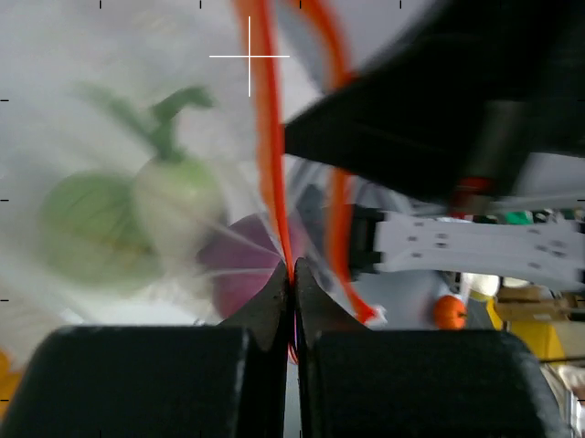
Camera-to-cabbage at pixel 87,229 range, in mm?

326 millimeters

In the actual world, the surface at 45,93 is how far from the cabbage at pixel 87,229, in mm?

122 millimeters

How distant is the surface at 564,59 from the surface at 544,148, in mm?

28 millimeters

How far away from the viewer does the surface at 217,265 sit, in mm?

420 millimeters

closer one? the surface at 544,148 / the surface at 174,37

the surface at 544,148

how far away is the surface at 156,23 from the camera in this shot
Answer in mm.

382 millimeters

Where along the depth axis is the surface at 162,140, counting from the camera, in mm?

381 millimeters

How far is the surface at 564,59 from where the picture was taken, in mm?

101 millimeters

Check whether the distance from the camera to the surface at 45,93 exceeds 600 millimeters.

no

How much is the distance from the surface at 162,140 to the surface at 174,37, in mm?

120 millimeters

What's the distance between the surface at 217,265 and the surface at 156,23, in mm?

275 millimeters

